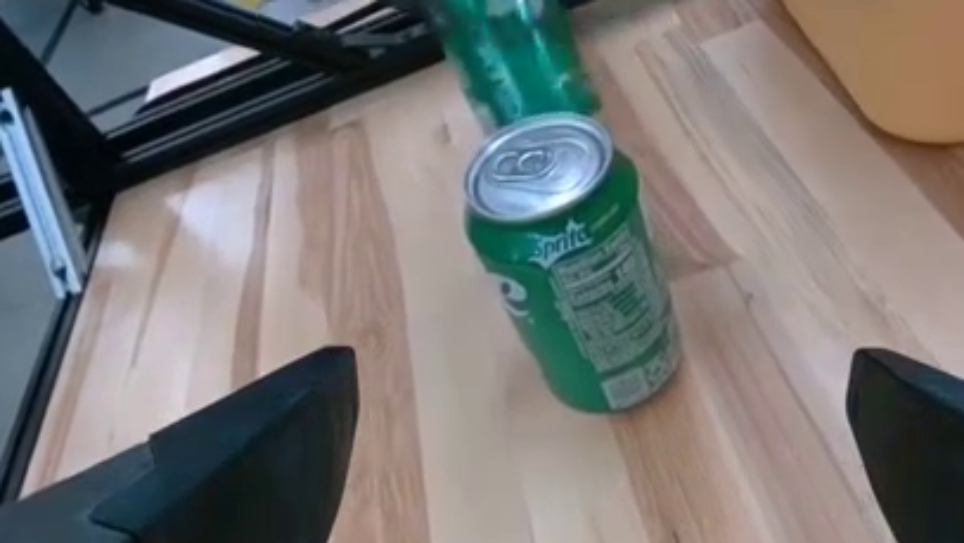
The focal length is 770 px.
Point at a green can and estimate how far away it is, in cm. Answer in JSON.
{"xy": [560, 243], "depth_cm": 26.6}
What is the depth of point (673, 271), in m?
0.38
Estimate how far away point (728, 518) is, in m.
0.29
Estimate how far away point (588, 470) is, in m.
0.33
